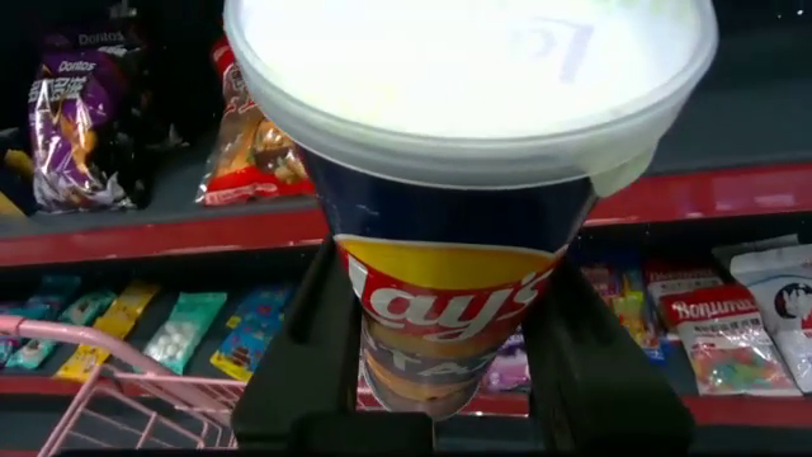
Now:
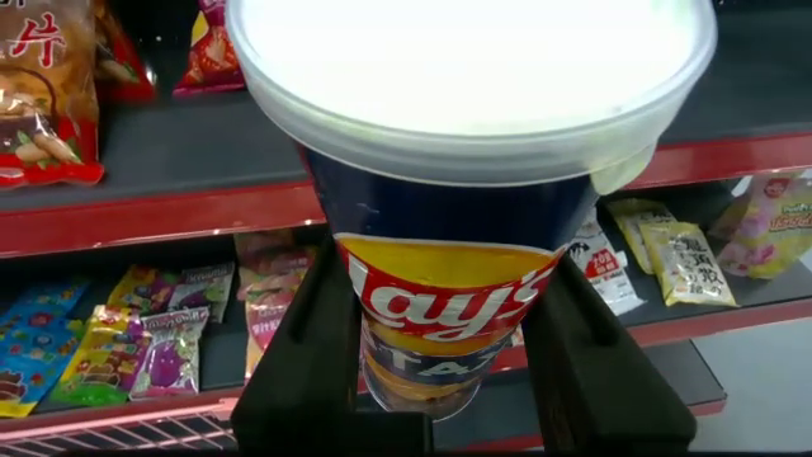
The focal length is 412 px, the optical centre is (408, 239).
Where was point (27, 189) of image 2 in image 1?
[272, 199]
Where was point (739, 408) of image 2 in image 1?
out of view
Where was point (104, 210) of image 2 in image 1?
[320, 214]
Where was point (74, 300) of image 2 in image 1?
[280, 297]
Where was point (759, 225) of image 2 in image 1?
out of view
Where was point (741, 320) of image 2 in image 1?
out of view
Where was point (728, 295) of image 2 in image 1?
out of view
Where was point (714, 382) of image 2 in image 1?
out of view
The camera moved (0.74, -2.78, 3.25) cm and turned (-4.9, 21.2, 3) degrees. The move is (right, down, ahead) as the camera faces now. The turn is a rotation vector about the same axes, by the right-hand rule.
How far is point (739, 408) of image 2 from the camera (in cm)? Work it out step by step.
Same point in image 1: out of view, so can't triangulate
Depth by eye ≈ 112.5 cm
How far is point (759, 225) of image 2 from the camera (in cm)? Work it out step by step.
Same point in image 1: out of view, so can't triangulate
Depth by eye ≈ 73.6 cm
